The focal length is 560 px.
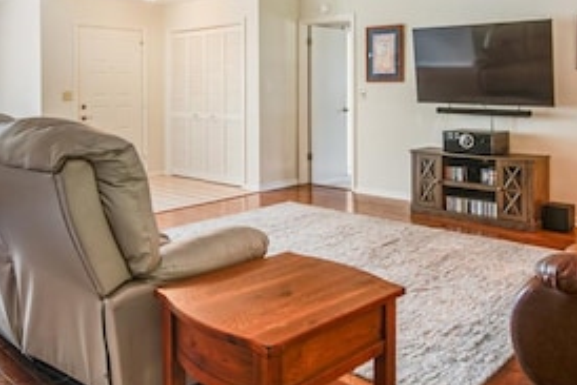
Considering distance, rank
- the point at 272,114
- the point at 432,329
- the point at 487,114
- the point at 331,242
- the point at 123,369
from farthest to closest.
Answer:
the point at 272,114 → the point at 487,114 → the point at 331,242 → the point at 432,329 → the point at 123,369

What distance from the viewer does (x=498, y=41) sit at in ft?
15.8

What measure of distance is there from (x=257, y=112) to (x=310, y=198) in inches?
49.5

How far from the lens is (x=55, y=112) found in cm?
693

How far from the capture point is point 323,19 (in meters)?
6.59

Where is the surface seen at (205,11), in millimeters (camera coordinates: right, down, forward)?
(-1098, -2425, 7135)

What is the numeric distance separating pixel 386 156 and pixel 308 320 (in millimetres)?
4728

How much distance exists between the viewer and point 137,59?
7622mm

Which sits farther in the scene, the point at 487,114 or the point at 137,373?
the point at 487,114

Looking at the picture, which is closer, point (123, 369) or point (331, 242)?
point (123, 369)

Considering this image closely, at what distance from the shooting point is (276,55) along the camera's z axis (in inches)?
265

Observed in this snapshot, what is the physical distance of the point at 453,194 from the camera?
5336 millimetres

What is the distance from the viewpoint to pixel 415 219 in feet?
17.3

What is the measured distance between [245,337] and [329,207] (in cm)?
432

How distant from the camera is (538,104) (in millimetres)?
4767

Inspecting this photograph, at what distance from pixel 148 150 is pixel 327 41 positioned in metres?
2.96

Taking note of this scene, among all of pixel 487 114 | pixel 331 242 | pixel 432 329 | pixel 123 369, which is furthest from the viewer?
pixel 487 114

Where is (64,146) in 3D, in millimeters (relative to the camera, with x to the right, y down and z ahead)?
(-732, -165, 1846)

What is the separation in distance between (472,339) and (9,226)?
2140mm

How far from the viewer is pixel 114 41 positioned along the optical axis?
7.30 meters

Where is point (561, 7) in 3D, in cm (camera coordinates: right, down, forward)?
(240, -164, 465)

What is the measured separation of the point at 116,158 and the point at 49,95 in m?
5.52

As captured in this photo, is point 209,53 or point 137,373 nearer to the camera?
point 137,373
